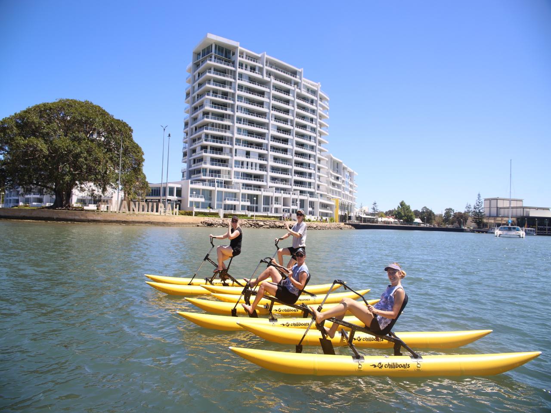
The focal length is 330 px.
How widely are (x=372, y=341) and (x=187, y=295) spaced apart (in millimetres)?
6576

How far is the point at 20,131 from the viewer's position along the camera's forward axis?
146 feet

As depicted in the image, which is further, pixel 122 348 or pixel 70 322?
pixel 70 322

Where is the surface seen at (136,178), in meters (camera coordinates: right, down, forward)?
(-23.91, -4.82, 56.84)

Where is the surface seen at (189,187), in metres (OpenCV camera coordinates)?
(-17.97, -4.03, 68.69)

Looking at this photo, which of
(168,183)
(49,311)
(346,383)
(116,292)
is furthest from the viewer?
(168,183)

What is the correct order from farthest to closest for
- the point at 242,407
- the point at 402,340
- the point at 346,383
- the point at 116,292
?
the point at 116,292 > the point at 402,340 > the point at 346,383 > the point at 242,407

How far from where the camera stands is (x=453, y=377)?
675 cm

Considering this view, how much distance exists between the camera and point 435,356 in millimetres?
6695

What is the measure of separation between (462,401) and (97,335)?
775 cm

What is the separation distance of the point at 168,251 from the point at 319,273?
10.7m

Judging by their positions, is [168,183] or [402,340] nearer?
[402,340]

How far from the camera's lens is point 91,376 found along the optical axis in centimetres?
596

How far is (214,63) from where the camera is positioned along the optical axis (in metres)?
74.5

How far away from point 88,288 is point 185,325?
17.1 feet

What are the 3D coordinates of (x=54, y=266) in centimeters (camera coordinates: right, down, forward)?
(-1007, 275, 1504)

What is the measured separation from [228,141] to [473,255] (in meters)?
57.5

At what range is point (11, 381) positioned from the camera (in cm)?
568

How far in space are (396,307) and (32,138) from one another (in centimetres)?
5065

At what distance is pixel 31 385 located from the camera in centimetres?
559

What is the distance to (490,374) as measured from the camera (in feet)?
22.1

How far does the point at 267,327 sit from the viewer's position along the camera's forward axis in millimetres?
7438
